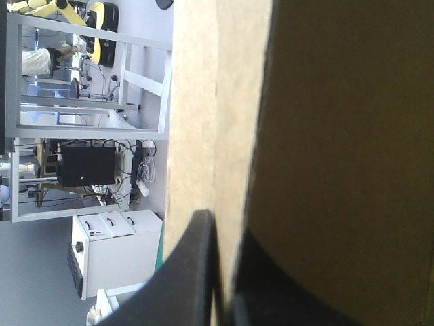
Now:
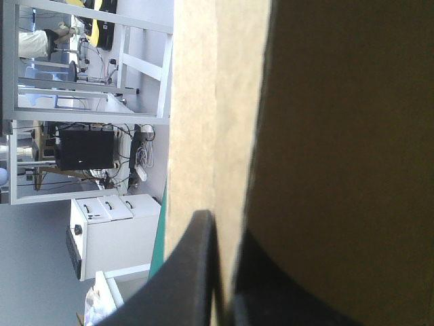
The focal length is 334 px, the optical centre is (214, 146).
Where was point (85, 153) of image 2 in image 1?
[87, 169]
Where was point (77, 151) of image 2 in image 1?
[79, 167]
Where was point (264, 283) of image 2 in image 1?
on the gripper
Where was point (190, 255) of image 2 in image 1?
on the gripper
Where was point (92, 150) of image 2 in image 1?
[94, 166]
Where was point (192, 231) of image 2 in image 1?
on the gripper
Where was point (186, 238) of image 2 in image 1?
on the gripper
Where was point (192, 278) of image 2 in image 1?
on the gripper
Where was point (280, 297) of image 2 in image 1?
on the gripper
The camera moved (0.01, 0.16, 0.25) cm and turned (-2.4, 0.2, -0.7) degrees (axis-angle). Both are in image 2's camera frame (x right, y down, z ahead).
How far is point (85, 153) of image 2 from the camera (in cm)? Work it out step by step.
Match in image 1: (87, 169)
Lens distortion: small
Without the rotation = (87, 169) rotated by (2.4, -0.2, 0.7) degrees = (86, 153)
Shift in x = 86 - 85 = 1 px, too small to triangulate
Depth by eye ~ 241.3 cm
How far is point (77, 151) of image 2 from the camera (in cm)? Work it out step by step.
Match in image 1: (79, 167)
Lens distortion: small
Without the rotation = (79, 167) rotated by (2.4, -0.2, 0.7) degrees = (78, 151)
Shift in x = 78 - 77 = 1 px, too small to triangulate
Depth by eye ~ 237.5 cm
